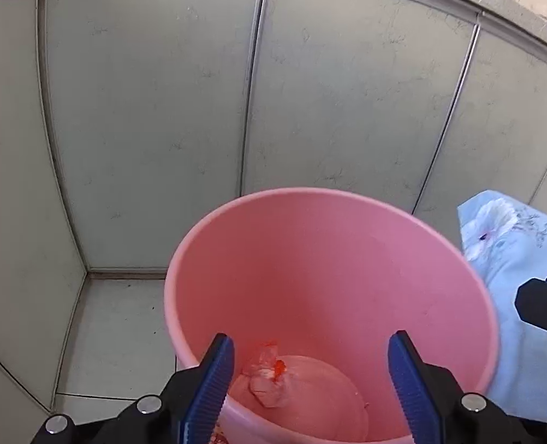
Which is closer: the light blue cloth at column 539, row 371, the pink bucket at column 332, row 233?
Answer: The light blue cloth
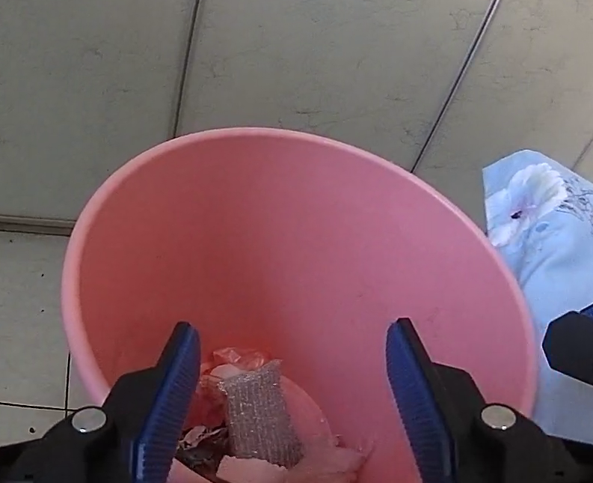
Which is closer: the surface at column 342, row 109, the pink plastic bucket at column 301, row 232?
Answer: The pink plastic bucket at column 301, row 232
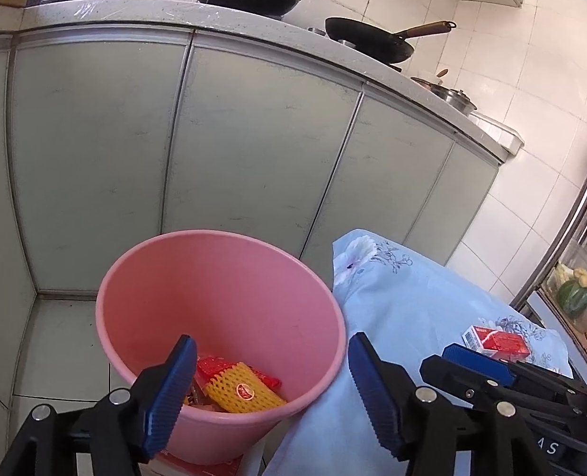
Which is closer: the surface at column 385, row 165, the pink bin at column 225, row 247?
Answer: The pink bin at column 225, row 247
